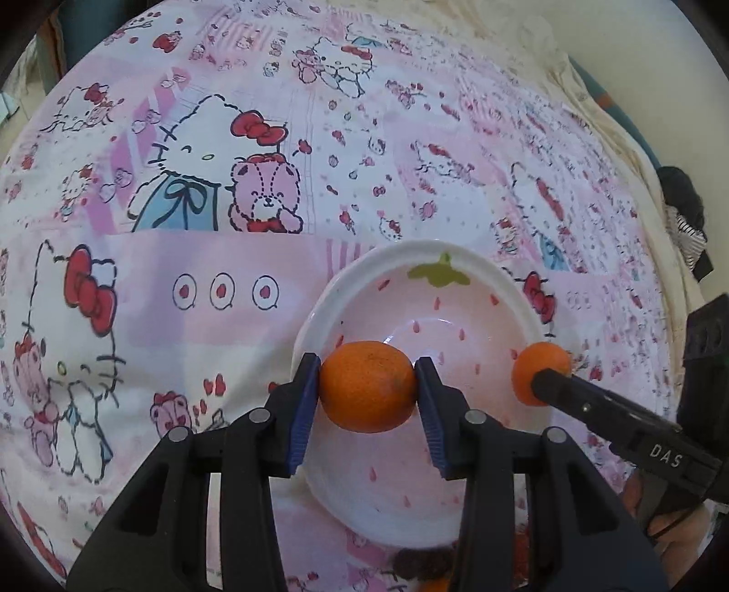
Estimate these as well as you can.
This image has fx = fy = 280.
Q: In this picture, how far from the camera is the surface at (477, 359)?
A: It's roughly 19.2 centimetres from the lens.
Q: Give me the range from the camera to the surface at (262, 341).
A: Close to 13.2 centimetres.
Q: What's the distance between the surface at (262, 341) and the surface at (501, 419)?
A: Around 17.8 centimetres.
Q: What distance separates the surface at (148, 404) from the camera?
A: 10.6 centimetres from the camera.
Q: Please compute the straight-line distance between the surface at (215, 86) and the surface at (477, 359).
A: 30.4 centimetres or so.
